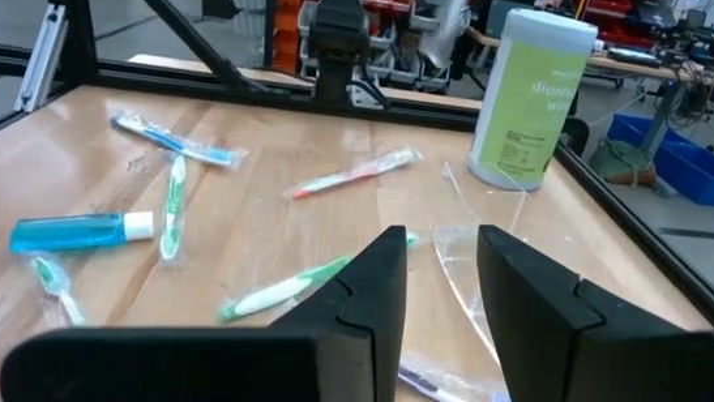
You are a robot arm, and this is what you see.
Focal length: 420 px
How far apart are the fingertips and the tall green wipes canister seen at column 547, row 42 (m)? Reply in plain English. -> Distance from the fingertips to the tall green wipes canister: 0.421 meters.
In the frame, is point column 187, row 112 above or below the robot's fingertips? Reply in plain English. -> In the frame, point column 187, row 112 is above the robot's fingertips.
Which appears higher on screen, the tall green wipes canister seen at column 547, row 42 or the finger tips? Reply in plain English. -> In the 2D image, the tall green wipes canister seen at column 547, row 42 appears higher than the finger tips.
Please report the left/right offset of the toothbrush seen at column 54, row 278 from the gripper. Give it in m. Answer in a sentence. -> The sideways correction needed to align the end effector with the toothbrush seen at column 54, row 278 is 0.252 meters left.
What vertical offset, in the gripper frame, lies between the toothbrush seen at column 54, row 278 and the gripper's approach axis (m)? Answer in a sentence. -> For the arm to point straight at the toothbrush seen at column 54, row 278, its up/down shift in the gripper's own frame is 0.117 meters down.
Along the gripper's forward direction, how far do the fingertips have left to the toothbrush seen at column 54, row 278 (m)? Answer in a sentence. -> Counting only the direction the gripper points, the toothbrush seen at column 54, row 278 is ahead of the jaw tips by 0.149 meters.
